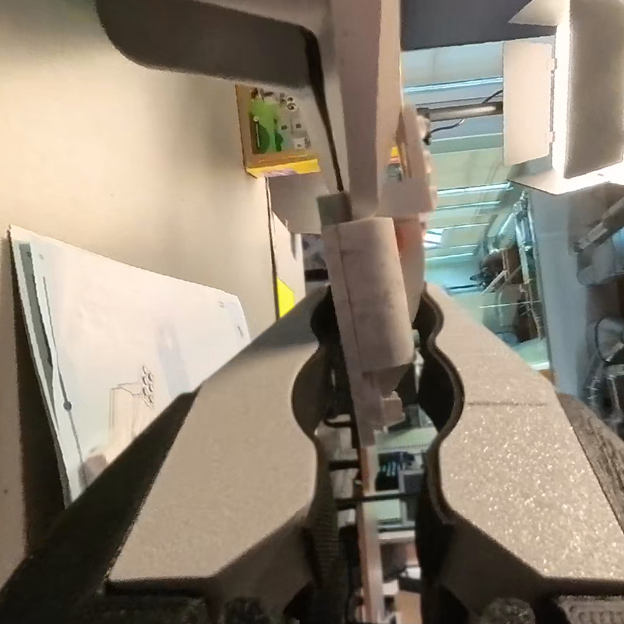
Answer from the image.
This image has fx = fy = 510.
Find the depth of the spot at pixel 123,133. Give it in cm. -> Approx. 26.2 centimeters
From the camera, how far is the spot at pixel 346,277 (cm)? -> Approx. 10.9 centimeters
Estimate depth: the spot at pixel 4,76. Give it in cm. -> Approx. 18.8 centimeters
Which one's further back, the spot at pixel 138,287 or the spot at pixel 206,170? -> The spot at pixel 206,170
Estimate the distance between the camera and the spot at pixel 461,588. Give it in cm. -> Approx. 7.1 centimeters
Camera-to-spot at pixel 390,270 range (cm)? -> Approx. 10.7 centimeters
In three-dimensional space, how far apart are the spot at pixel 461,588 and the spot at pixel 4,76 (cm)? -> Approx. 20.5 centimeters
